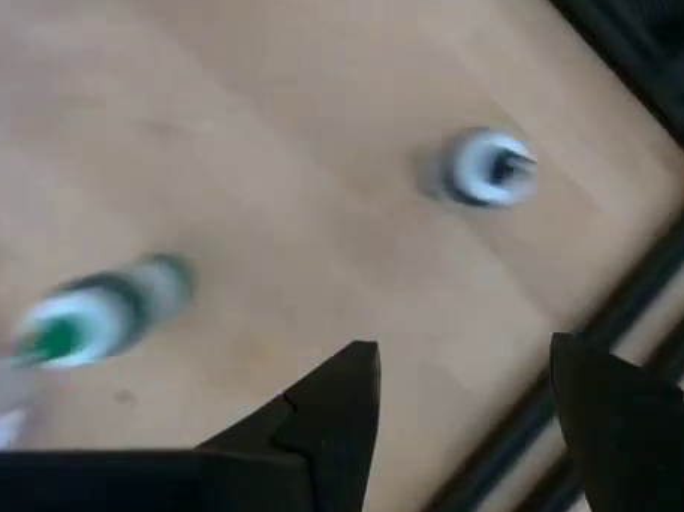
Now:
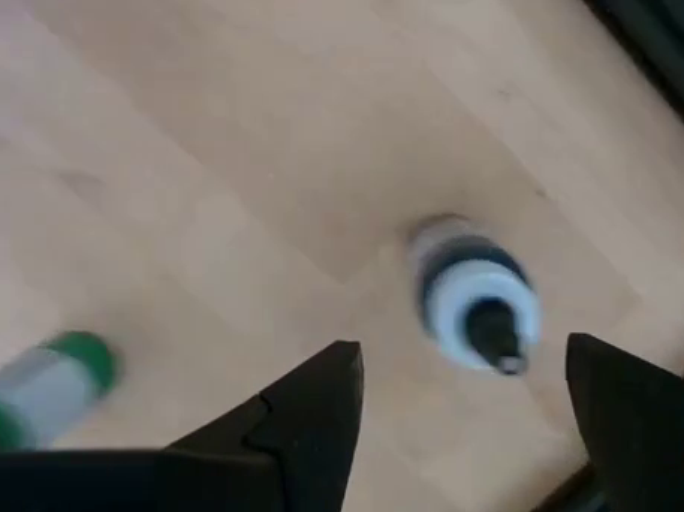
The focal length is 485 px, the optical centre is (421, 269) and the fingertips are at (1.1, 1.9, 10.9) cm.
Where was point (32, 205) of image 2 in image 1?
[124, 148]
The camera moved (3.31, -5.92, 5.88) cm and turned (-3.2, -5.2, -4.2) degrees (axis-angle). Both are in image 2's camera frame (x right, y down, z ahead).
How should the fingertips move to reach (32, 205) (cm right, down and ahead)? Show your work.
Match in image 1: (124, 148)
Lens distortion: small
With the camera's turn undone = (124, 148) rotated by (3.2, 5.2, 4.2) degrees = (187, 106)
Parallax in x = 187 - 32 = 155 px
Pixels from centre = 187 - 421 = -234 px
Depth = (focal length * move right - pixels from centre * move ahead) / parallax = (485 * 3.31 - (-234) * 5.88) / 155 = (1605.35 - (-1375.92)) / 155 = 2981.27 / 155 = 19.2 cm
Right of the camera ~ -15.6 cm
Down from the camera ~ -2.6 cm
Offset = (right, down, depth) - fingertips = (-15.6, -2.6, 19.2) - (1.1, 1.9, 10.9) = (-16.7, -4.5, 8.3) cm
Is that point where the fingertips would close? no
